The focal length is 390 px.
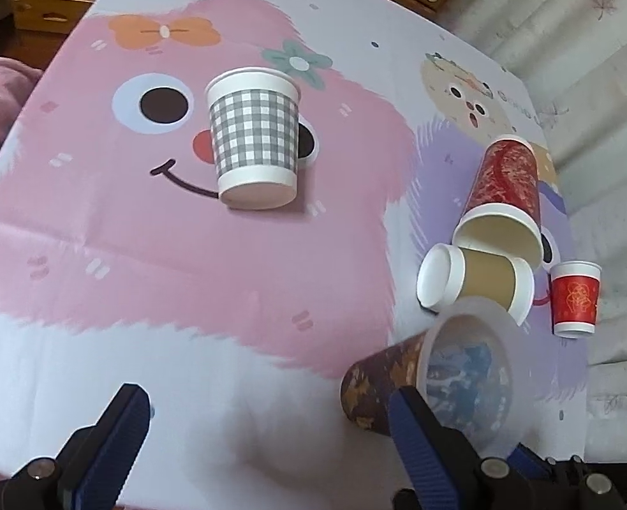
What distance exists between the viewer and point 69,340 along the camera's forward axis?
0.742 feet

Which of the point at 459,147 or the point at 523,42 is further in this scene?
the point at 523,42

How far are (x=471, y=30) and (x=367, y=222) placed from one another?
3.032 feet

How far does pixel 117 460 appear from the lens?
77mm

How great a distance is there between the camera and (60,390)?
0.697 feet

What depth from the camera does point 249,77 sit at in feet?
0.882

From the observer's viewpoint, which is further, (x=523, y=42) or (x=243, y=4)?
(x=523, y=42)

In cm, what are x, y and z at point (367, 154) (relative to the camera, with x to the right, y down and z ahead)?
(5.9, -10.7, 40.8)

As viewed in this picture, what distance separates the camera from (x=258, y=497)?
0.808ft

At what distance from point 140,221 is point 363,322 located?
0.202 meters

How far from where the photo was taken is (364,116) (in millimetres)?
429

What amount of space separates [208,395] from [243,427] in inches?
1.37

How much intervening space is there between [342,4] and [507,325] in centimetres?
52.5

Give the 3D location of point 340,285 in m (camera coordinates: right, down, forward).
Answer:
(0.024, 0.025, 0.337)

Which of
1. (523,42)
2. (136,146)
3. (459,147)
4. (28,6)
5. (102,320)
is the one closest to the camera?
(102,320)

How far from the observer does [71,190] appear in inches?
10.22

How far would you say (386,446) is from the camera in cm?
30.4

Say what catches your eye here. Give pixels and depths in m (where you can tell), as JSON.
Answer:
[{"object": "big cup", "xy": [448, 387]}, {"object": "table", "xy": [129, 336], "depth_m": 0.247}, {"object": "brown cup", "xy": [480, 279], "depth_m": 0.327}, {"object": "checked cup", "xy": [255, 138], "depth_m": 0.269}]
